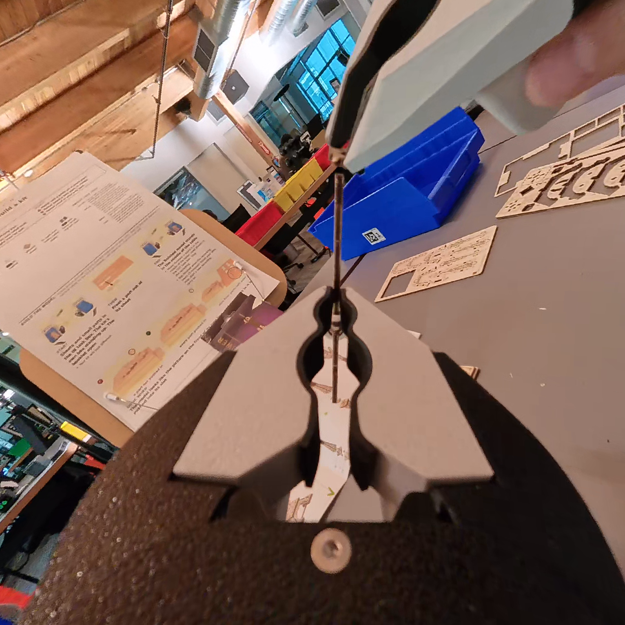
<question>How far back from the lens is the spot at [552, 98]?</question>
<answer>98 millimetres or so.</answer>
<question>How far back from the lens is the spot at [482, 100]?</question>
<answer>101 millimetres or so.</answer>
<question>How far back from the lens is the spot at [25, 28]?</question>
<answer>3514 millimetres or so.</answer>
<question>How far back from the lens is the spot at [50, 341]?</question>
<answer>475 millimetres or so.</answer>
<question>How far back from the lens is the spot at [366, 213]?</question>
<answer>564 millimetres or so.</answer>
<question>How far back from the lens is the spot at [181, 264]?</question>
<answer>534 millimetres or so.</answer>
